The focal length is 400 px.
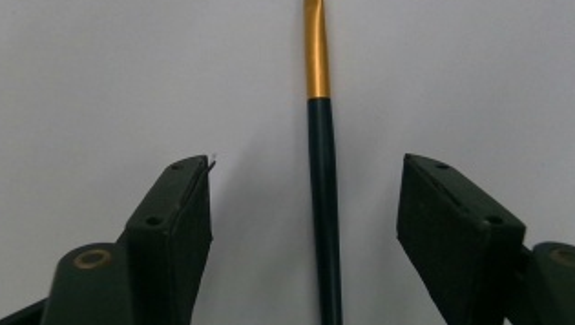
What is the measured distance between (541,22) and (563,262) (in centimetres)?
9.5

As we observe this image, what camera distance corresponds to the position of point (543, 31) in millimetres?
131

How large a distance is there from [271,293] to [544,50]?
0.383 feet

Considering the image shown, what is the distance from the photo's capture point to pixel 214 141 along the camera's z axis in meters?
0.129

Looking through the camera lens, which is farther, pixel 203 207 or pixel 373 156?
pixel 373 156

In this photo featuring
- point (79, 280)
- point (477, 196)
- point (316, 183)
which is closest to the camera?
point (79, 280)

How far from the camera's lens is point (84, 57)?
13.0 centimetres

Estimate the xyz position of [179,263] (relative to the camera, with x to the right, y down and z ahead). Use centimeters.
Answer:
(-2.0, 1.8, 7.1)

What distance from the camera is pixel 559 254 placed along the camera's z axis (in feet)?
0.229

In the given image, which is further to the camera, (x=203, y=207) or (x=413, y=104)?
(x=413, y=104)

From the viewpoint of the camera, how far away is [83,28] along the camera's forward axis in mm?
131

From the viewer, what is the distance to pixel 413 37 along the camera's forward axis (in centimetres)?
13.1

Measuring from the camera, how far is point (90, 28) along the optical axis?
0.428ft

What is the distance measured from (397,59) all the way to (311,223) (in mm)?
60

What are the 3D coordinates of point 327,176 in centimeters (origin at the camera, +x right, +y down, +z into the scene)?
(1.2, 0.4, 12.4)

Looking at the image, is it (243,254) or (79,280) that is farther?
(243,254)

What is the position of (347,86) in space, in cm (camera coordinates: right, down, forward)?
(1.9, -2.5, 13.0)

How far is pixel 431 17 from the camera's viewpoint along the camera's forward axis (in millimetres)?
131

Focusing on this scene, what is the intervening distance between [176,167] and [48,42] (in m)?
0.079

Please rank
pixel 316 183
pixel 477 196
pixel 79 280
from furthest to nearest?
pixel 316 183 → pixel 477 196 → pixel 79 280

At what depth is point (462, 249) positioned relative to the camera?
0.076 metres

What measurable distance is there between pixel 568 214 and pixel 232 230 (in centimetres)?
10.6
